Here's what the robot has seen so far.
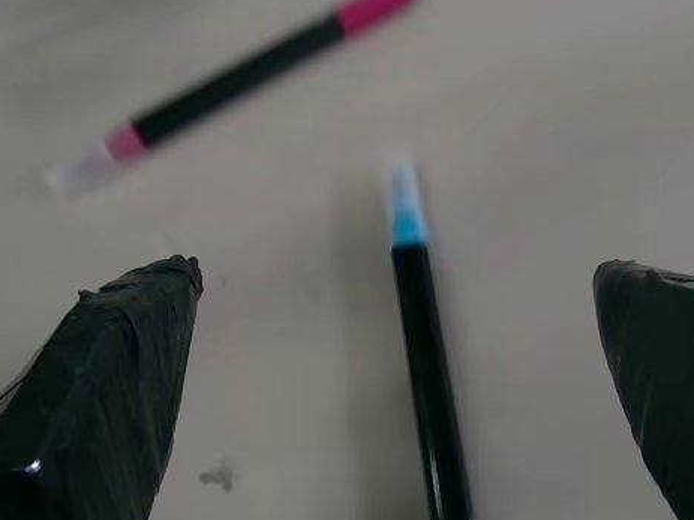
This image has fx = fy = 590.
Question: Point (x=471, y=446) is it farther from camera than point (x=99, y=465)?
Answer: yep

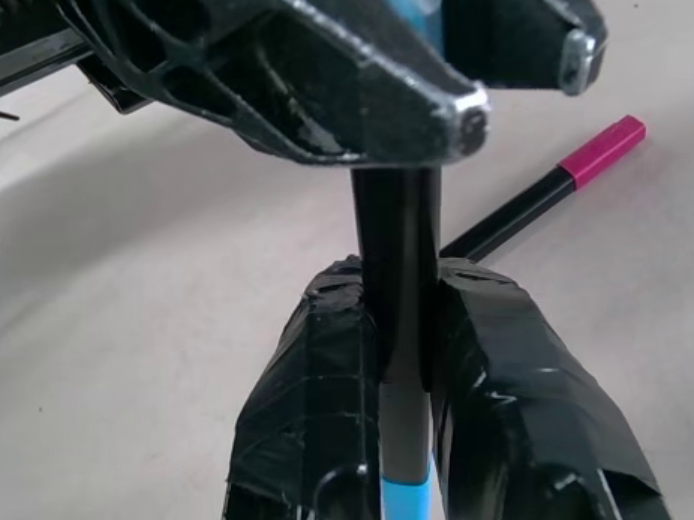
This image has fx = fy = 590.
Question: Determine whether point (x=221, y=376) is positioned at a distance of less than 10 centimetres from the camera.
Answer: nope

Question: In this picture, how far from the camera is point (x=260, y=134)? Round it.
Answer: 6 centimetres, roughly.

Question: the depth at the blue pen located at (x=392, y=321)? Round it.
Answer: 8 centimetres.

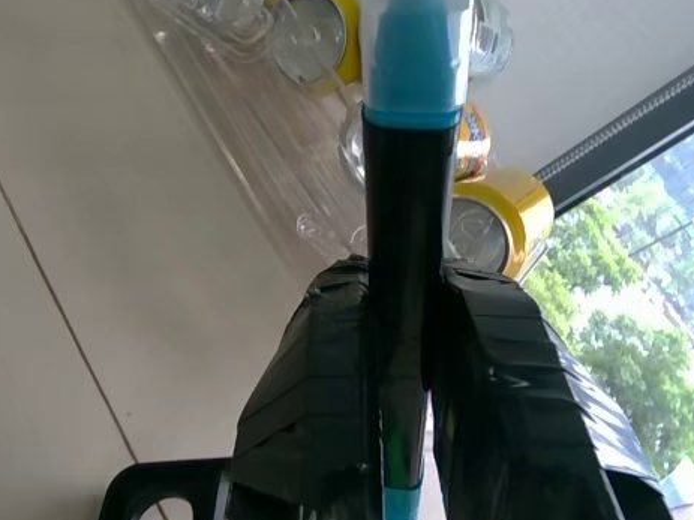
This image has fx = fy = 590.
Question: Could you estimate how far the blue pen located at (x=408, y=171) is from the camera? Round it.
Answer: Around 7 centimetres.

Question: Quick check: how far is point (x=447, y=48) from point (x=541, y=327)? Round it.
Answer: Roughly 3 centimetres.

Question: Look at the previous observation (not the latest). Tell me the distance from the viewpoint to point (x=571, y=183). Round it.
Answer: Around 20 centimetres.

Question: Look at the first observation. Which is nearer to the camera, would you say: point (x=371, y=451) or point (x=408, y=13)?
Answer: That would be point (x=371, y=451).

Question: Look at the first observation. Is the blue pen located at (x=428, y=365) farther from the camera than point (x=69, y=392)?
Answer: yep

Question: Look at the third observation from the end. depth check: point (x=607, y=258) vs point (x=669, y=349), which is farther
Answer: Point (x=607, y=258) is more distant.

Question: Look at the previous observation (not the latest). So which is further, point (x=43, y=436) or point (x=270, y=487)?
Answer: That's point (x=43, y=436).

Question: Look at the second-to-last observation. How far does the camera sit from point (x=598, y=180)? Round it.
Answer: It's about 20 centimetres away.

